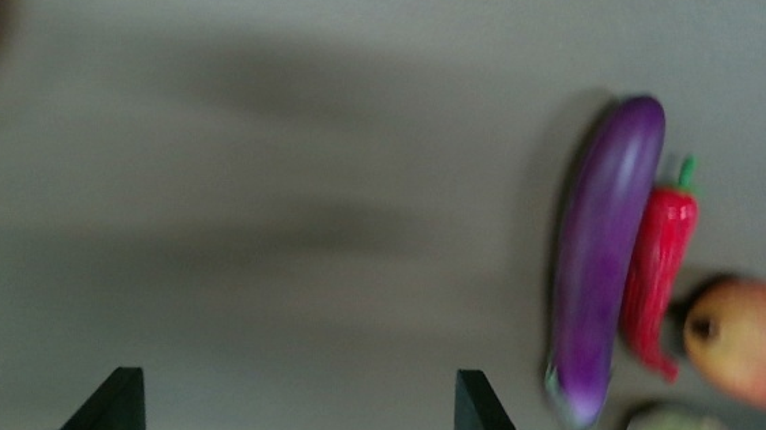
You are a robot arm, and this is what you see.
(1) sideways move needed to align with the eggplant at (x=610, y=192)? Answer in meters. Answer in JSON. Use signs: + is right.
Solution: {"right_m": 0.157}
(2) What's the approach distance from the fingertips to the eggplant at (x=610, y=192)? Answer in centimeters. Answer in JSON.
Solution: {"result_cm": 12.0}
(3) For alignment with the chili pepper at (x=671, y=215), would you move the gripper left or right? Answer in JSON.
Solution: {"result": "right"}
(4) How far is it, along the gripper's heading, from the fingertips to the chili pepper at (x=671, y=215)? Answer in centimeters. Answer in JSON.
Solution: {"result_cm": 13.8}
